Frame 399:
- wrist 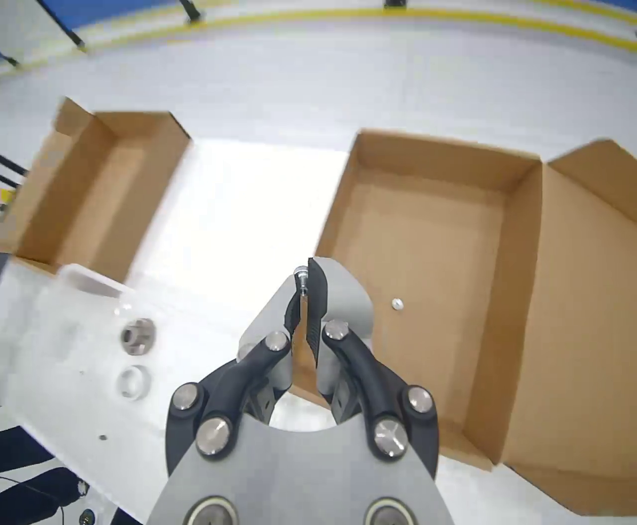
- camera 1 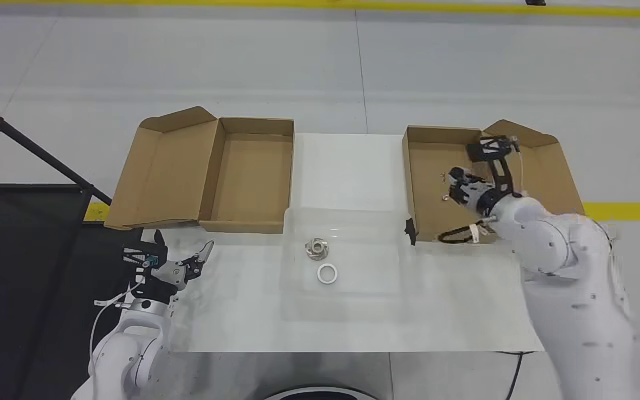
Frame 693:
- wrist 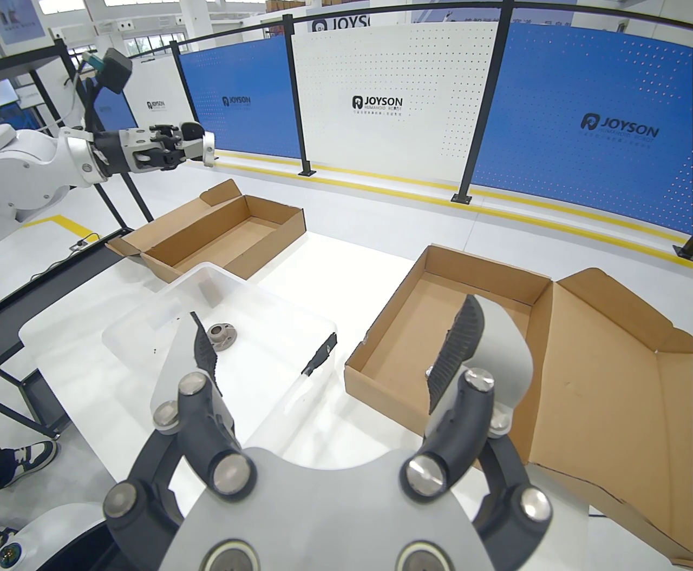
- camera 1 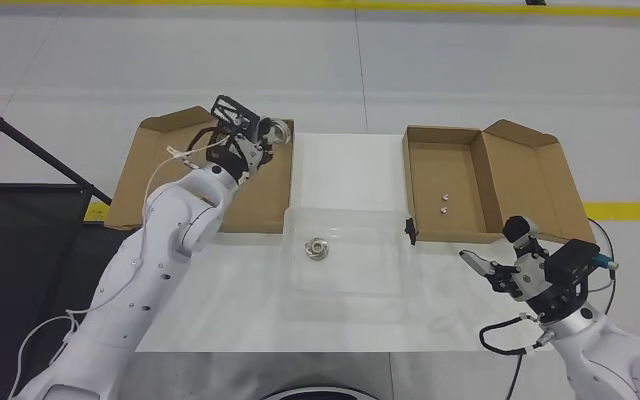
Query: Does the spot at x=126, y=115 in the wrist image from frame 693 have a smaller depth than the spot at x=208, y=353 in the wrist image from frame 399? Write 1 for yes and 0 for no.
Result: 0
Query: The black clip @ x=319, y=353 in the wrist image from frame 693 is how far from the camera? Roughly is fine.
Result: 31 cm
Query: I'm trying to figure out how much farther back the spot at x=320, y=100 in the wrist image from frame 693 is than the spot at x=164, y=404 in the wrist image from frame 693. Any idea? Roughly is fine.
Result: 184 cm
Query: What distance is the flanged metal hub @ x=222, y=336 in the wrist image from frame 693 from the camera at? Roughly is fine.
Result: 44 cm
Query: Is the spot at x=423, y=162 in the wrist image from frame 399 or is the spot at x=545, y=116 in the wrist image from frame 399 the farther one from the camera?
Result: the spot at x=545, y=116 in the wrist image from frame 399
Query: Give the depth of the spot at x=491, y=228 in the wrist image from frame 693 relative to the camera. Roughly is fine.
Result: 164 cm
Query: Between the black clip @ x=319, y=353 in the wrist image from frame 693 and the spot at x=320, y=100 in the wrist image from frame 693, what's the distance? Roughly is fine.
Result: 220 cm
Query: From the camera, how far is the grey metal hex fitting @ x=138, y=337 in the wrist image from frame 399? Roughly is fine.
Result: 34 cm
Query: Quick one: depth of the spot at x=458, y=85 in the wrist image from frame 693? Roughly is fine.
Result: 151 cm
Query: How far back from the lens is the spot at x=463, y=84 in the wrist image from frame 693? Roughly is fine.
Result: 149 cm
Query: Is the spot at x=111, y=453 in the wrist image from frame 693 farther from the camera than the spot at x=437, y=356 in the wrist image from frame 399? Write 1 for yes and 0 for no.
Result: 1
